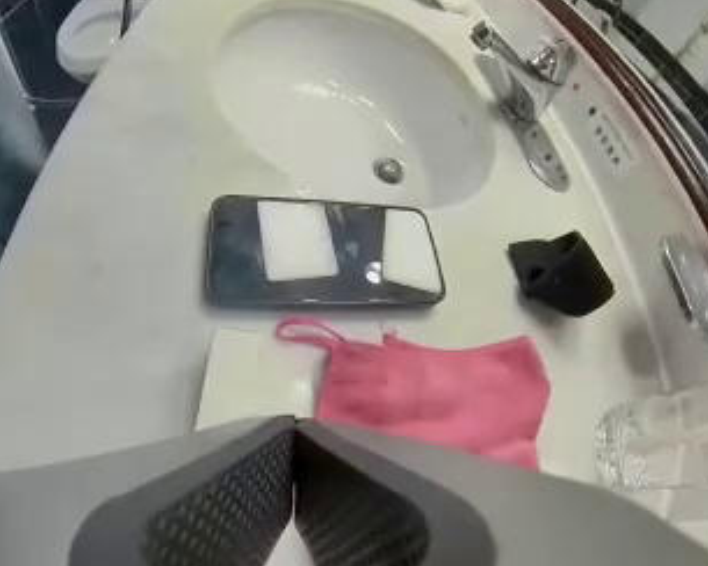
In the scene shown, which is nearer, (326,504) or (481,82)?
(326,504)

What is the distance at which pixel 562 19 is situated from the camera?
17.01 inches

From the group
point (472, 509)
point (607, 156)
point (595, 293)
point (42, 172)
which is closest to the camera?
point (472, 509)

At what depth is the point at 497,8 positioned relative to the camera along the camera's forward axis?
0.57m

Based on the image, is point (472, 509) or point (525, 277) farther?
point (525, 277)

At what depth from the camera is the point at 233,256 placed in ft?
0.69

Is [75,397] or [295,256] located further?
[295,256]

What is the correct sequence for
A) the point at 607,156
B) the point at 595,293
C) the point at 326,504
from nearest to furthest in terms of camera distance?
the point at 326,504, the point at 595,293, the point at 607,156

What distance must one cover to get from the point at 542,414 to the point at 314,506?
0.19 metres

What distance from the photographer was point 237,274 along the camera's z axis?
0.21 meters

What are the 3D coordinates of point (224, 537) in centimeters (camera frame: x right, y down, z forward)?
(-2.8, 5.9, 6.9)

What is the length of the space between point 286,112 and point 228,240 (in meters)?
0.32

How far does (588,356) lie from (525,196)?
175mm

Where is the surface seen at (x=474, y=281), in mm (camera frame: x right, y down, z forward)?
(99, 0, 286)

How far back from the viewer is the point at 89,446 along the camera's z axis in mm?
151

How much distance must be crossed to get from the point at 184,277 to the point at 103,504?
0.572 feet

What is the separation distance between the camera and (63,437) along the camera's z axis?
147mm

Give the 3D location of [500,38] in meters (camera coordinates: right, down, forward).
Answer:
(0.178, -0.275, 0.338)

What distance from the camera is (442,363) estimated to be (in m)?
0.22

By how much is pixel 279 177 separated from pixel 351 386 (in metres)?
0.17

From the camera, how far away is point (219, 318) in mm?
205

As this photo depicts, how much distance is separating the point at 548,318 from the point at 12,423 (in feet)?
1.30

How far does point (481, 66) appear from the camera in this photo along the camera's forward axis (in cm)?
47.1
